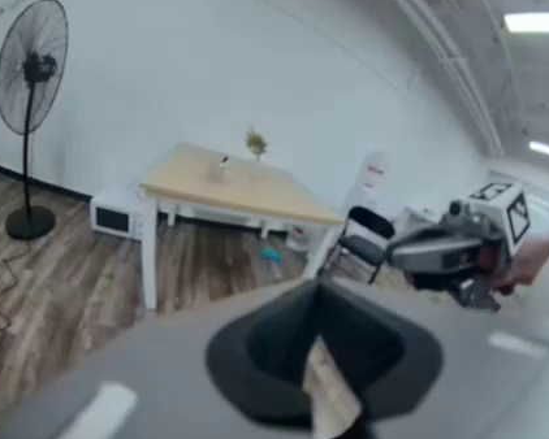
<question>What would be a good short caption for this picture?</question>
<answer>Gripper's view of a room with a wooden-topped table</answer>
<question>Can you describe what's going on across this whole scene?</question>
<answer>A wide, tilted view shows a white-walled room with a wood-look floor, where a table with a light wooden top stands near the wall. Around it are a tall black fan, a white appliance on the floor and a black folding chair. In the foreground are a blurry grey surface and dark gripper jaws, with another gripper-like device carrying a black-and-white marker at the right.</answer>
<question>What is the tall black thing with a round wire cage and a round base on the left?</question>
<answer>A standing fan</answer>
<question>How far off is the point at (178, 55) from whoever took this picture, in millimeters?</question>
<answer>1166</answer>
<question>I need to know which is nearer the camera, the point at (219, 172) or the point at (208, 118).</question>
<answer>point at (219, 172)</answer>
